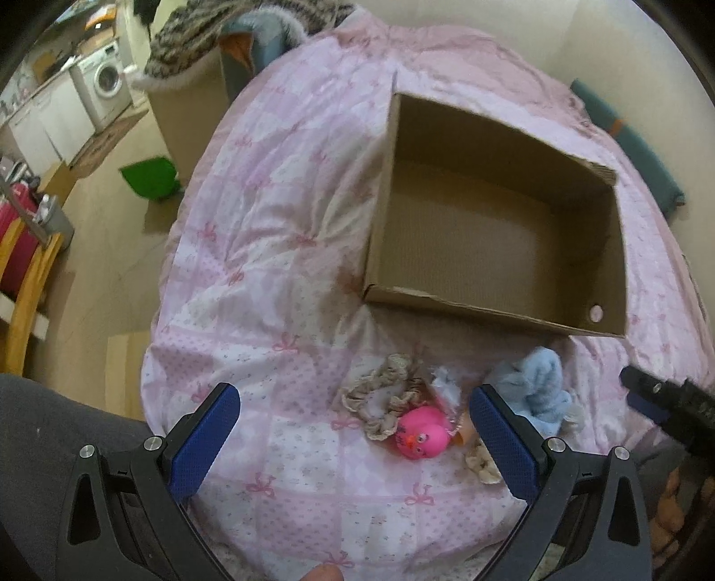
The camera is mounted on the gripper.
Depth estimate for the pink quilt at (268, 277), please. -> 0.253m.
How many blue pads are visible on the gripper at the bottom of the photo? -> Two blue pads.
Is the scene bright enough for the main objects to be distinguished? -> Yes, the scene is lit well enough for the main objects to be distinguished.
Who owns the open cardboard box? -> The photo cannot show this.
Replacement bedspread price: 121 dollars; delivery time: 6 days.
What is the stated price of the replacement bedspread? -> 121 dollars.
